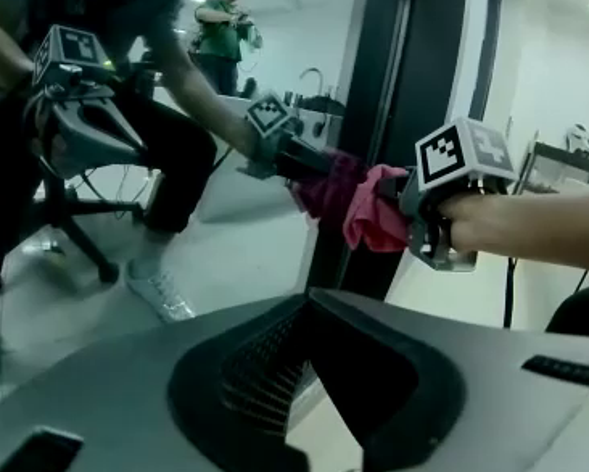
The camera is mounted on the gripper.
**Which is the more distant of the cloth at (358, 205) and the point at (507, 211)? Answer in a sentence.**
That's the cloth at (358, 205).

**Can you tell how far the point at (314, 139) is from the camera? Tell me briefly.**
About 55.0 inches.

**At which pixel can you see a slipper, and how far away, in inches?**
I don't see any slipper in this image.

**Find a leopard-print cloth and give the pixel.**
I don't see any leopard-print cloth in this image.

